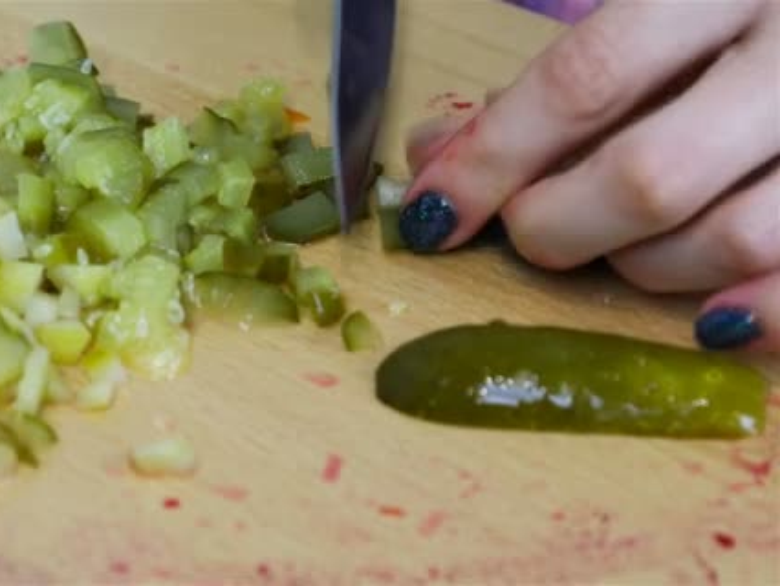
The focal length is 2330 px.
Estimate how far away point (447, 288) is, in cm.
45.7
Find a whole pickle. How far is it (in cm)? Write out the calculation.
Position in the image: (572, 385)
Endpoints: (378, 370), (766, 400)
Size in the image = sqrt((766 - 378)^2 + (400 - 370)^2) = 389 px
True size ≈ 7.0 cm
Distance = focal length * true size / size in the image = 2330 * 7.0 / 389 = 41.9 cm
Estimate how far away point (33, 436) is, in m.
0.413
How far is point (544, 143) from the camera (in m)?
0.440
